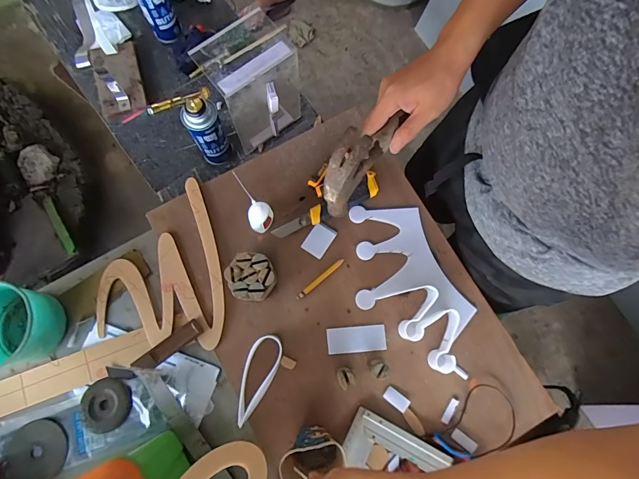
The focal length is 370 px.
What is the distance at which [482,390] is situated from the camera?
22.65 inches

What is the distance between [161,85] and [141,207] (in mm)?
690

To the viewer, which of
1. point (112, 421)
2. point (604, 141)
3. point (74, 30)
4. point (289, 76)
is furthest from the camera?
point (74, 30)

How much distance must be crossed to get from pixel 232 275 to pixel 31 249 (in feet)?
3.346

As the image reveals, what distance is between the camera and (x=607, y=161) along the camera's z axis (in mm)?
289

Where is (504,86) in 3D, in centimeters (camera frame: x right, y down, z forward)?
(19.6, -16.2, 39.5)

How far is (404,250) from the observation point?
61.7 centimetres

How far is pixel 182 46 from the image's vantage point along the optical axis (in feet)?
2.828

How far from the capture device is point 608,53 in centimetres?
26.2

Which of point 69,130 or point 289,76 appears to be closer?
point 289,76

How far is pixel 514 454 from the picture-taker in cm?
33.7

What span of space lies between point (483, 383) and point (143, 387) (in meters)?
0.523

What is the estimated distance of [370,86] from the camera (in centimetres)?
155.9

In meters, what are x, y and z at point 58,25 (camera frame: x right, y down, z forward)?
(-0.624, -0.512, 0.891)

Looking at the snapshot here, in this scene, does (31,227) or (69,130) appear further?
(69,130)

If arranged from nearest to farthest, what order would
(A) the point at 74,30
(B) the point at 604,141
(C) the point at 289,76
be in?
(B) the point at 604,141, (C) the point at 289,76, (A) the point at 74,30

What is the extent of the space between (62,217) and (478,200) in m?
1.303

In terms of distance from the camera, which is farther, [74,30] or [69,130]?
[69,130]

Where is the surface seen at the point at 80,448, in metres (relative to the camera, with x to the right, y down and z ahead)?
(-0.353, 0.309, 0.551)

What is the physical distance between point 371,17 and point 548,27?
1508 millimetres

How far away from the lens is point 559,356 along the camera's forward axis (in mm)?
1295

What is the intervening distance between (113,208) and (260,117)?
0.885 m

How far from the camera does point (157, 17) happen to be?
0.828m
